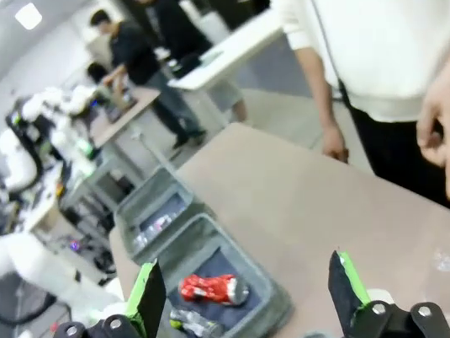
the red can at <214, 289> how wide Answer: 4.5 cm
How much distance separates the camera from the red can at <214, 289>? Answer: 53.2 cm
